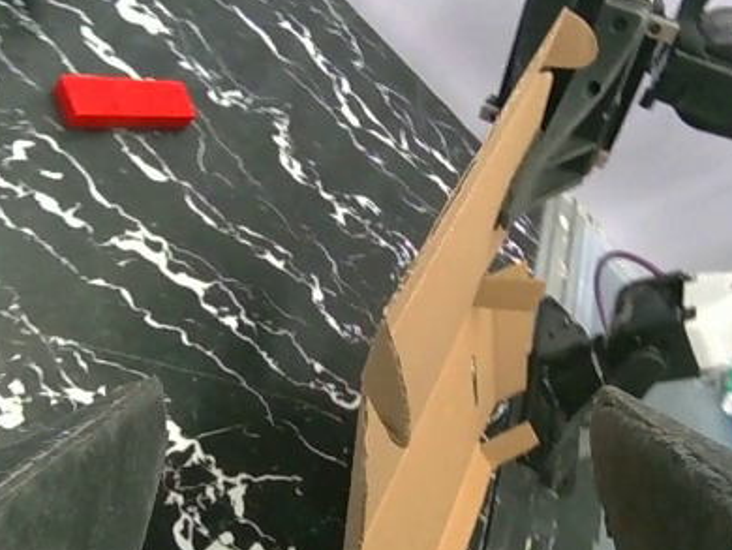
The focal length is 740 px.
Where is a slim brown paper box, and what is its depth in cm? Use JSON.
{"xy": [402, 507], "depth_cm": 37.8}
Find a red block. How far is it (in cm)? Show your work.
Pixel: (92, 104)
Edge pixels: (125, 77), (125, 128)
Apparent span = 128 - 77 = 51 px
True span ≈ 3.2 cm
Distance = focal length · true span / apparent span = 740 · 3.2 / 51 = 46.4 cm
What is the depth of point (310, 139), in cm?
58.7
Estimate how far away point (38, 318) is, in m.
0.375
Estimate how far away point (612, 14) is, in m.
0.354
